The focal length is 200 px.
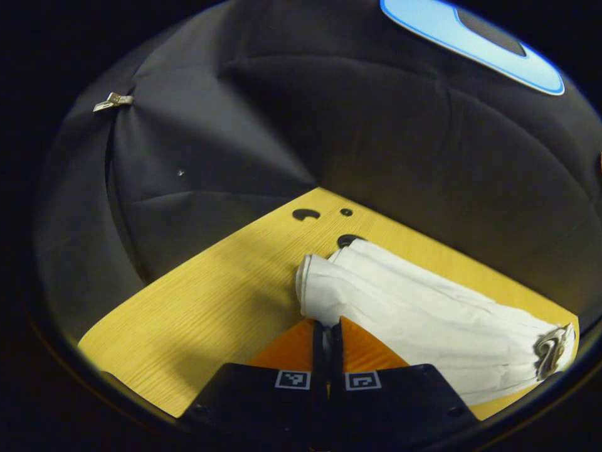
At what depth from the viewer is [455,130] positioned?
16.8cm

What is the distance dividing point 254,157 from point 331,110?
176 millimetres

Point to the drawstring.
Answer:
(551, 355)

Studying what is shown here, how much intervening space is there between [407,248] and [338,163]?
0.201 m

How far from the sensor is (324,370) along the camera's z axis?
0.066 meters

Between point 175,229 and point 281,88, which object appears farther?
point 175,229

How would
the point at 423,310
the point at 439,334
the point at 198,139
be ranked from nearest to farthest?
the point at 439,334, the point at 423,310, the point at 198,139

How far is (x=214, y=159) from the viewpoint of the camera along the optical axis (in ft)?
1.176

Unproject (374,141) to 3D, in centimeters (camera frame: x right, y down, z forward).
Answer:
(10.3, -14.2, 25.7)

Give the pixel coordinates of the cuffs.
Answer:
(319, 282)

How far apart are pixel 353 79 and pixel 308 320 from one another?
1.027ft

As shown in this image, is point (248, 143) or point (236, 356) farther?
point (248, 143)

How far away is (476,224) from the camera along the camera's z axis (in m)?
0.234

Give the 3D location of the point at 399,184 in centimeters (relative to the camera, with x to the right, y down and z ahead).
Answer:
(15.5, -7.7, 28.5)

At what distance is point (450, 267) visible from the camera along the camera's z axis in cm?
25.0

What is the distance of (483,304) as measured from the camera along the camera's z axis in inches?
6.47

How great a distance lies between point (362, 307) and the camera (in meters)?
0.164

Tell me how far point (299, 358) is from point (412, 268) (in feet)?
0.667

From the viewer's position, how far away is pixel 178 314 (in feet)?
0.460
